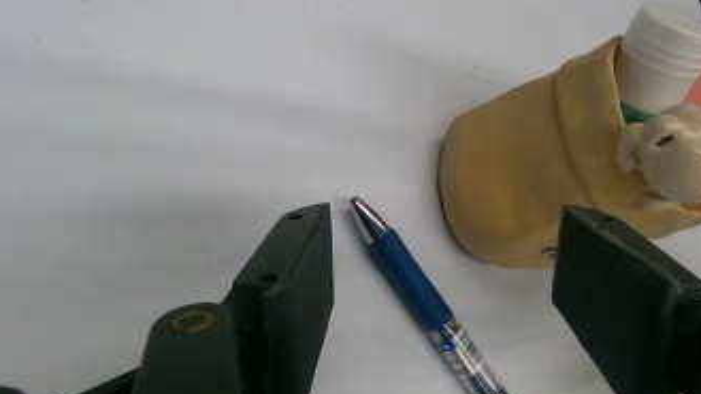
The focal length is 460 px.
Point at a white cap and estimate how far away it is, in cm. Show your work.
Location: (672, 39)
Endpoints: (639, 110), (689, 9)
Span in the image = sqrt((689 - 639)^2 + (110 - 9)^2) = 113 px
Real span: about 3.2 cm
Depth = focal length * real span / span in the image = 460 * 3.2 / 113 = 13.0 cm
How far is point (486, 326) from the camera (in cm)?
18.8
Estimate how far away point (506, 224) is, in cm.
16.6
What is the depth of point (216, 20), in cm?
15.1
